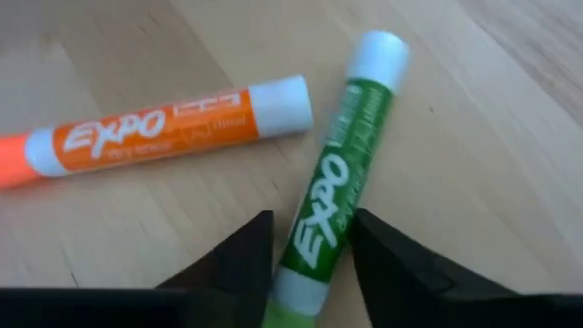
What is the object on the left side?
An orange Expo marker
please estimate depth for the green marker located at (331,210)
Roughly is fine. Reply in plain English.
Roughly 95 mm.
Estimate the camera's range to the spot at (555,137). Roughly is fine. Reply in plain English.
The spot at (555,137) sits about 126 mm away.
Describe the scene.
Two Expo markers, one orange and one green, are seen above a light wood-like surface. The black fingers of a gripper are on either side of the green marker, and the orange one lies to its left.
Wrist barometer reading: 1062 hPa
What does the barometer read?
1062 hPa
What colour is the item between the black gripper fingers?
Green
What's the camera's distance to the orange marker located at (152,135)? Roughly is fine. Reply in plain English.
107 mm or so.
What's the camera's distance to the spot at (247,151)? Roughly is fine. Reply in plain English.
The depth is 126 mm.
